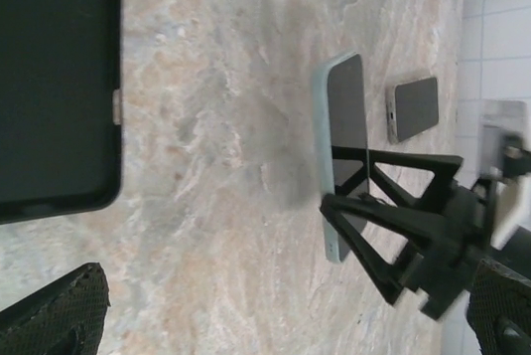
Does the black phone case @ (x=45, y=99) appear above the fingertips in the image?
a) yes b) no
a)
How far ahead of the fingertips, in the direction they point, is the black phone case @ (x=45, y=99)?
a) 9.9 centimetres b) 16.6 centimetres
a)
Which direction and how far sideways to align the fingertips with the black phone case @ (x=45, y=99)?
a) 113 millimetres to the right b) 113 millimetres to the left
b)
